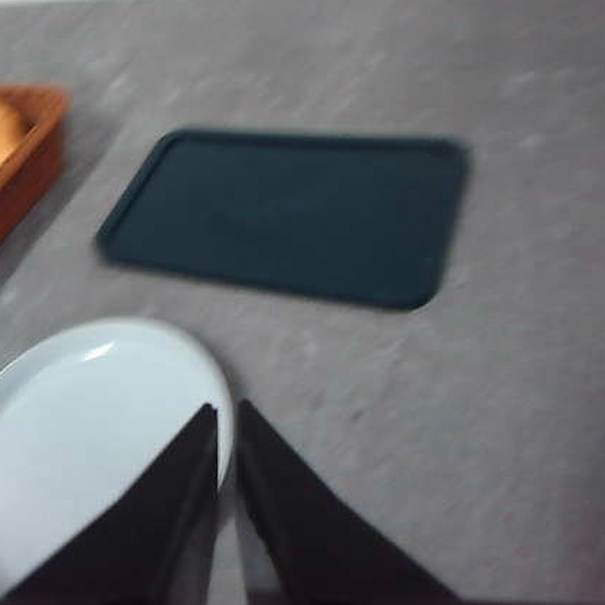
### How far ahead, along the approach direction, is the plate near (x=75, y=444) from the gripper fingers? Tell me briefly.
Roughly 0.23 m.

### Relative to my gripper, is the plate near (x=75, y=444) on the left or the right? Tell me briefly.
It's left for the plate near (x=75, y=444).

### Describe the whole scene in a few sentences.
A dark rectangular tray and a round white plate rest on a grey surface. Part of an orange-brown basket or container with a yellowish item inside shows at the left edge. Dark gripper fingers reach in from the bottom, and the image is somewhat blurry.

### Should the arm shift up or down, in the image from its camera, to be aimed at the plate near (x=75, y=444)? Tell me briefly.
I'd say down.

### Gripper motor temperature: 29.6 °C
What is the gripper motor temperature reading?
The gripper motor temperature is 29.6 °C.

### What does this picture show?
It shows a grey surface with a dark tray, a white plate and part of an orange-brown container, with dark gripper fingers in the foreground.

